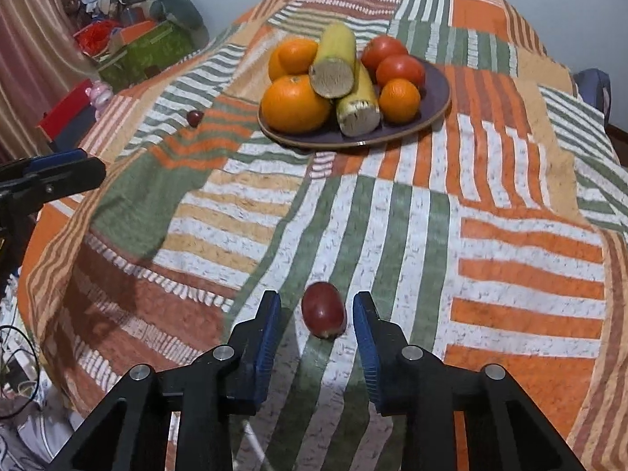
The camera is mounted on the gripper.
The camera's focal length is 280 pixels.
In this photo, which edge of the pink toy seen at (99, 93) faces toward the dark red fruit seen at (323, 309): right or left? right
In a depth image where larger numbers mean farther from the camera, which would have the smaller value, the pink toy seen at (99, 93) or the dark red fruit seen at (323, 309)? the dark red fruit
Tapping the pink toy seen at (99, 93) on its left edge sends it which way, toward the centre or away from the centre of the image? toward the centre
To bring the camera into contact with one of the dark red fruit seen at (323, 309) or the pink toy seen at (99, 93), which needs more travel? the pink toy
